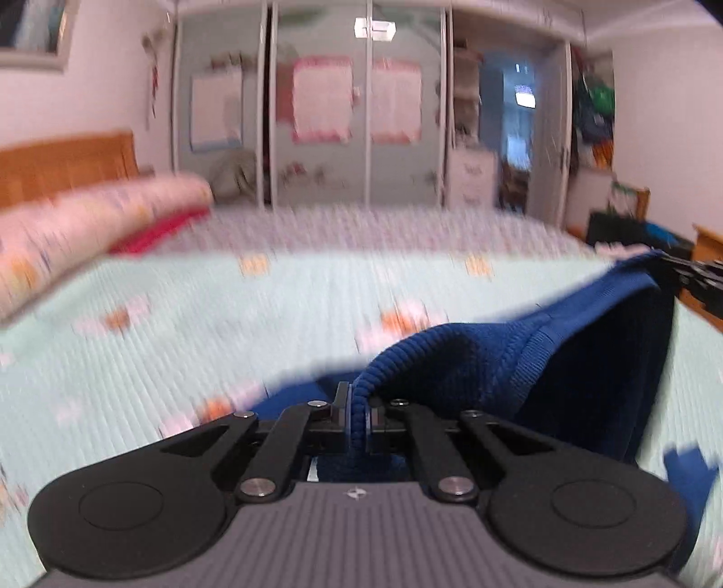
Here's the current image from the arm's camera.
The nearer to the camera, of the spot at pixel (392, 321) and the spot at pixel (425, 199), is the spot at pixel (392, 321).
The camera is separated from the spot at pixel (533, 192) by 2.91 m.
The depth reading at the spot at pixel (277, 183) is 2.33 m.
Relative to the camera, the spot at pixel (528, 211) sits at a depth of 3.12 m.
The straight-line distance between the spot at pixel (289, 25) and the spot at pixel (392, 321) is 2.44 m.
